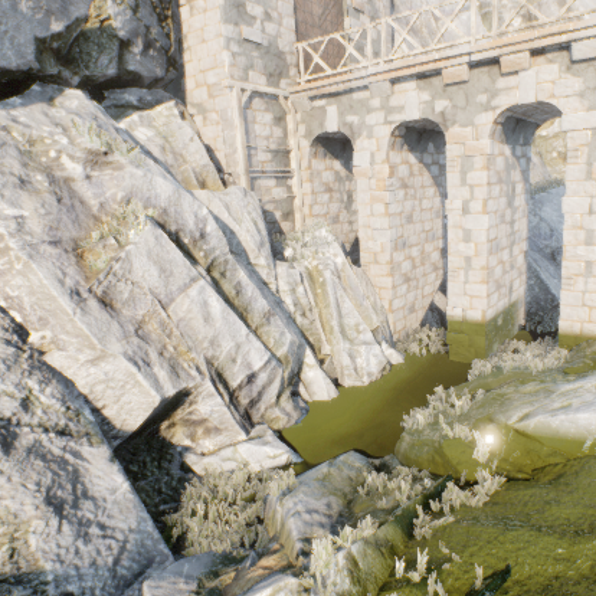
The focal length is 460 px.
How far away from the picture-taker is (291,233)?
14.7m

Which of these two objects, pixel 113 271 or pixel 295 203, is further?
pixel 295 203

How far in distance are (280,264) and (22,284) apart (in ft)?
21.0

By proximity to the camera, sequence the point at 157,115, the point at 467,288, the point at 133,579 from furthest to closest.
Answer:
the point at 157,115 > the point at 467,288 > the point at 133,579

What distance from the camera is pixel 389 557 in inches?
223

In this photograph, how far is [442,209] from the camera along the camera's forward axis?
1623 centimetres

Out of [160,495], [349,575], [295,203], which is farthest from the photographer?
[295,203]

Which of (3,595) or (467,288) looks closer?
(3,595)

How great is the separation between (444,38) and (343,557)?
2365 centimetres

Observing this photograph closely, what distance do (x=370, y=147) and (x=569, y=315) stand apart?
7.24 metres

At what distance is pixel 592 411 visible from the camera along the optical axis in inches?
264

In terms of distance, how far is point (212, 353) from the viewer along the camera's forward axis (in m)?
9.80

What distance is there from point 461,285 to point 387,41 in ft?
40.0

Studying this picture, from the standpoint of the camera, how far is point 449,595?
17.0ft

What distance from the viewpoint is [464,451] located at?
714cm

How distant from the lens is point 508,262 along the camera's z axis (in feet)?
43.5

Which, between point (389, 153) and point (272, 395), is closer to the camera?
point (272, 395)

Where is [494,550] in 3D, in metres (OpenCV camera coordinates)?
(2.42, 3.09, 5.41)

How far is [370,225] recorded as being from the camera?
1405 centimetres

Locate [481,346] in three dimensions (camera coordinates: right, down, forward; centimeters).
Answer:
(520, 136, 1243)

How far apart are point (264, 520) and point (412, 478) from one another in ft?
8.64

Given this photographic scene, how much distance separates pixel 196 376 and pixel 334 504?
12.4 ft

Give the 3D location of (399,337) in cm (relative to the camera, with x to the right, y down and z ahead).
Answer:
(336, 129, 1470)
